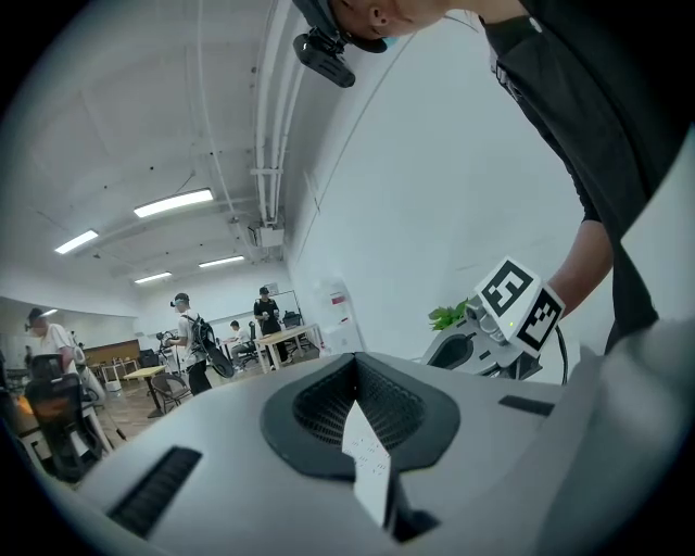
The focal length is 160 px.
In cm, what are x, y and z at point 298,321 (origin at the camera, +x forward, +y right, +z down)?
(447.0, -149.8, 131.2)

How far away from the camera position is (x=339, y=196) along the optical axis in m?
1.358

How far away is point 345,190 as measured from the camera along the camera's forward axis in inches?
49.16

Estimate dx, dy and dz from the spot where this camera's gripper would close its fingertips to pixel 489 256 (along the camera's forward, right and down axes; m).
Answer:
(0.383, 0.496, -0.124)

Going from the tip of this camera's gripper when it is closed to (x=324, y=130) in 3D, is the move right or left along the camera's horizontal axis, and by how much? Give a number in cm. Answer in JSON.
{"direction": "left", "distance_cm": 27.0}

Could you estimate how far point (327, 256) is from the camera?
190.1 centimetres

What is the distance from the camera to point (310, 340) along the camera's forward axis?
4538 mm

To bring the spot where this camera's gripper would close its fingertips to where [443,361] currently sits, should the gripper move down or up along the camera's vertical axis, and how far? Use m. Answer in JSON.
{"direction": "down", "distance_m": 0.063}

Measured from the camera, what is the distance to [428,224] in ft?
2.311

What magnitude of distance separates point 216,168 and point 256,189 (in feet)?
2.735

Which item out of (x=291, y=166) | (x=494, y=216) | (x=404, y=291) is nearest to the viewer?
(x=494, y=216)

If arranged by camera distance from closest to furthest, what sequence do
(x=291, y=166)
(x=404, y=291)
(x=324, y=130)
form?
(x=404, y=291) → (x=324, y=130) → (x=291, y=166)

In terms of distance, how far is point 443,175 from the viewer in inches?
22.39

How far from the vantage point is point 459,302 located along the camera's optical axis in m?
0.639

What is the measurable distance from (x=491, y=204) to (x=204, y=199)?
2.816m

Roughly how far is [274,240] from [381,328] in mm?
3382

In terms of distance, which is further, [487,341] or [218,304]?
[218,304]

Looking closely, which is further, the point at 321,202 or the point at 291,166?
the point at 291,166

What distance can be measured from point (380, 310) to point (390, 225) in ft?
2.027

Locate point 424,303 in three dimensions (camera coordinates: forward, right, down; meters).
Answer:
(0.827, 0.391, 0.147)

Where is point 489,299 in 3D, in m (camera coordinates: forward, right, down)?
(0.152, 0.156, 0.026)

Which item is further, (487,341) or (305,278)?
(305,278)

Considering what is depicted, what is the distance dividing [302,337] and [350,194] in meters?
4.530

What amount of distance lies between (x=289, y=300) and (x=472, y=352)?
5.144m

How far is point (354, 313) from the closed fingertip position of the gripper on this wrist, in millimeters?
1520

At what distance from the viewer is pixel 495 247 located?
1.524 ft

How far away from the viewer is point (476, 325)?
17.1 cm
